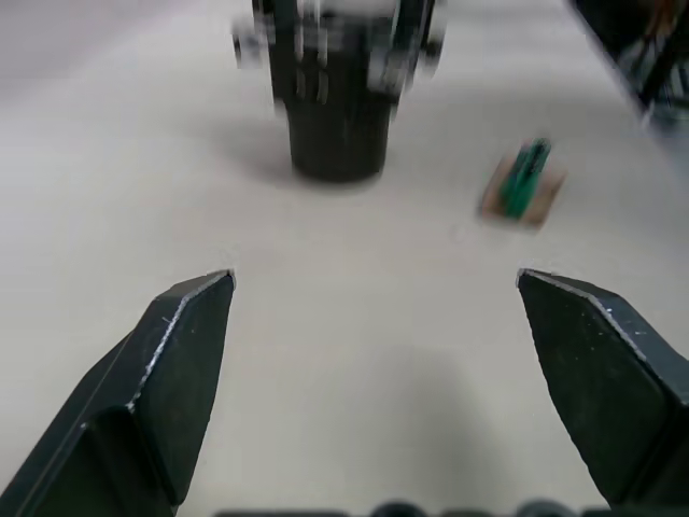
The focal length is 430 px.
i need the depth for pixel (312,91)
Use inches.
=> Around 6.5 in.
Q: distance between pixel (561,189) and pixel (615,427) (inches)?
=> I get 6.2 in.
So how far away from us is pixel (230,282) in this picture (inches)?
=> 3.8 in, roughly.
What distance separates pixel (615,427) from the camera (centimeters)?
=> The depth is 6.8 cm.
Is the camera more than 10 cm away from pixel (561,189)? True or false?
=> True.
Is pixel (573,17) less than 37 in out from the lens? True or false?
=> True.
